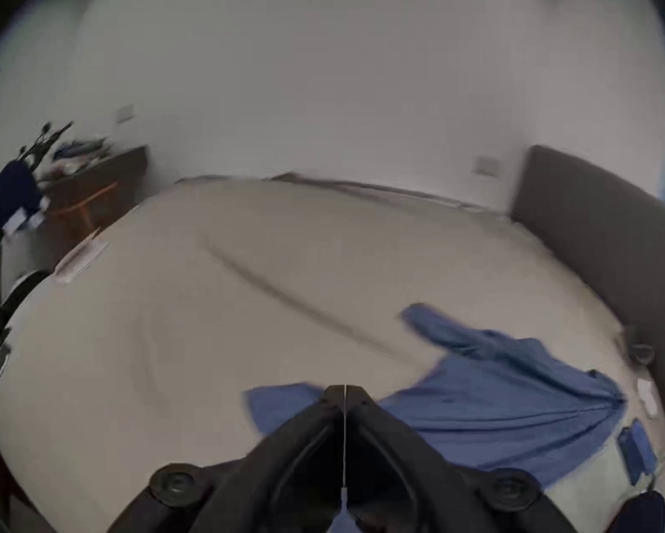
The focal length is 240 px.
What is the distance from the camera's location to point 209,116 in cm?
102.6

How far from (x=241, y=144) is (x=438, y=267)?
1.135 m

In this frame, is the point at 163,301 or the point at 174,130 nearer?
the point at 163,301

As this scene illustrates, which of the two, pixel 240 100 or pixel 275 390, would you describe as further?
pixel 240 100

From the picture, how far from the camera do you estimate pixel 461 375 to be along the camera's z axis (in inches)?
12.74

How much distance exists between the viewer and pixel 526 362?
0.329 meters

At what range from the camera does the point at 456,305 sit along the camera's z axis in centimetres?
46.9

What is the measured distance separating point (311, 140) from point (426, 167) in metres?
0.610

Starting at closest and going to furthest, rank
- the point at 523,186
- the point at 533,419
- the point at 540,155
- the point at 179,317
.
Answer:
the point at 533,419, the point at 179,317, the point at 540,155, the point at 523,186

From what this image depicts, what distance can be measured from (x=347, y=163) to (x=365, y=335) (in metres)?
1.021

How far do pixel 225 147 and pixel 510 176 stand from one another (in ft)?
5.324

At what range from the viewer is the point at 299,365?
0.332 metres

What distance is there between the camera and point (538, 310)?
47.7 cm

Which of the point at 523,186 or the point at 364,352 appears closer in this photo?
the point at 364,352

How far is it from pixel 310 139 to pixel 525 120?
3.978 feet

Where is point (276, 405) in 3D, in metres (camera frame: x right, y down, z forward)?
(-0.075, 0.179, 0.274)

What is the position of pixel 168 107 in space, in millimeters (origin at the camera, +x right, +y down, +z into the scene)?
(-930, -909, 966)

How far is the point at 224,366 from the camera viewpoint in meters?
0.314

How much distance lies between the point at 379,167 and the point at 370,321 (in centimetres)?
99.6

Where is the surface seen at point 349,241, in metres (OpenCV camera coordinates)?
(0.046, -0.070, 0.657)

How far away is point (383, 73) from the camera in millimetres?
898

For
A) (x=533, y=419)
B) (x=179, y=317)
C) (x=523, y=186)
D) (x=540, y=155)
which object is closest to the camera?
(x=533, y=419)

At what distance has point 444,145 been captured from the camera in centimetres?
107.2
